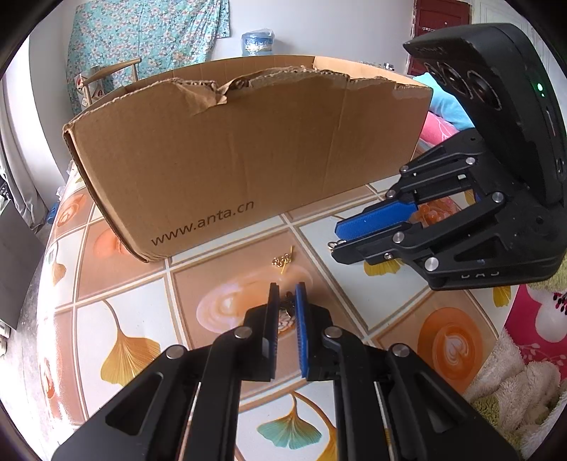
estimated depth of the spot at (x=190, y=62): 1136 mm.
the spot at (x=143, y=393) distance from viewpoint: 45 mm.
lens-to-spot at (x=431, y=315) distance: 117 mm.
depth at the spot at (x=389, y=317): 119 mm.
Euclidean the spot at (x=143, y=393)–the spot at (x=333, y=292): 116 mm.
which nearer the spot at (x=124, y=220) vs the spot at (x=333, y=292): The spot at (x=124, y=220).
